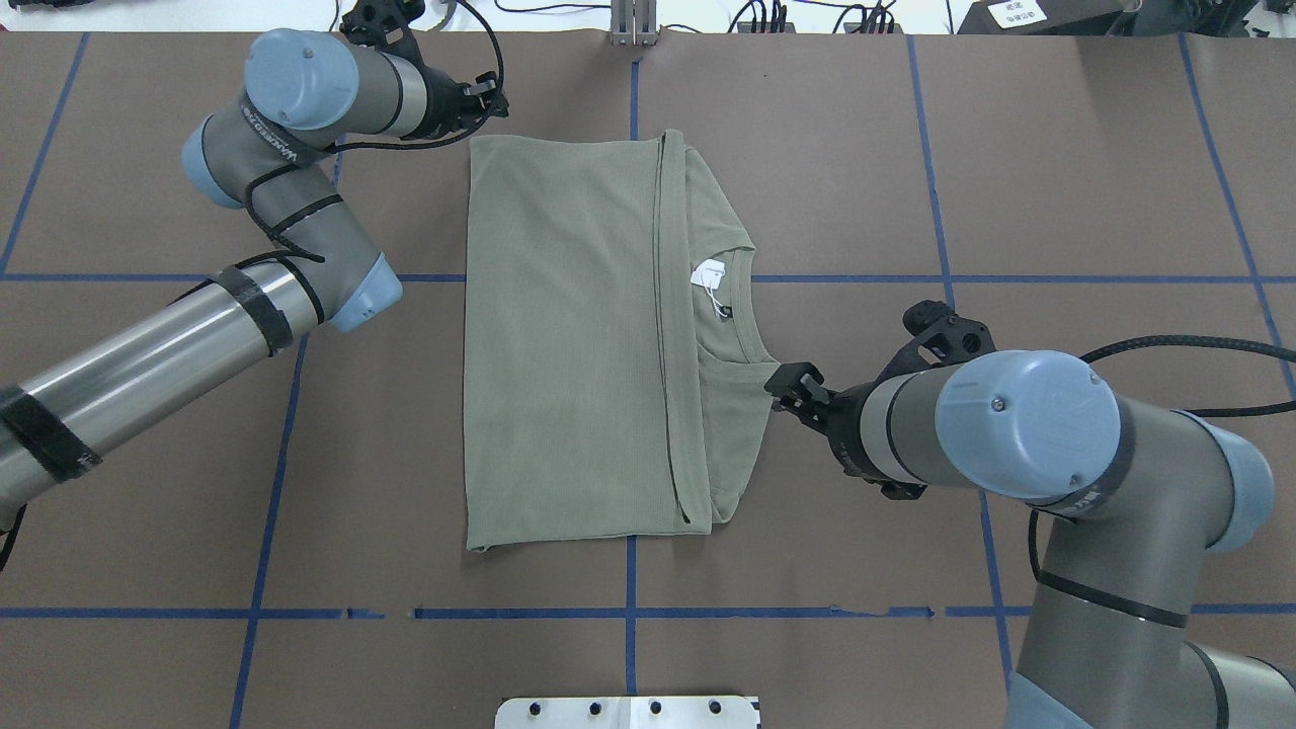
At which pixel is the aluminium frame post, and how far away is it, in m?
(633, 22), 0.991 m
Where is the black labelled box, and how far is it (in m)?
(1005, 17), 1.100 m
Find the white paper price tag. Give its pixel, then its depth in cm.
(709, 274), 89.7 cm
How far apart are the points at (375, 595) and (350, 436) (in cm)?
18.4
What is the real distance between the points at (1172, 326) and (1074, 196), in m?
0.205
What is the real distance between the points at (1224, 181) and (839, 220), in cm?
53.2
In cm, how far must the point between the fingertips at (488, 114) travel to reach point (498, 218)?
12.5
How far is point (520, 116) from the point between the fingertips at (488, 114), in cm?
12.7
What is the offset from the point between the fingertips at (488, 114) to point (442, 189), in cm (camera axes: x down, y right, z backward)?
7.3, -7.8, -7.6
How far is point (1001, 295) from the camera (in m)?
0.894
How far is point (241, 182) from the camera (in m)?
0.617
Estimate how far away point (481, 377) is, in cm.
83.8
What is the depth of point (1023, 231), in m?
0.931
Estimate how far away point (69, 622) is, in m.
0.742
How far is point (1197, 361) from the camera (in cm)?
86.4
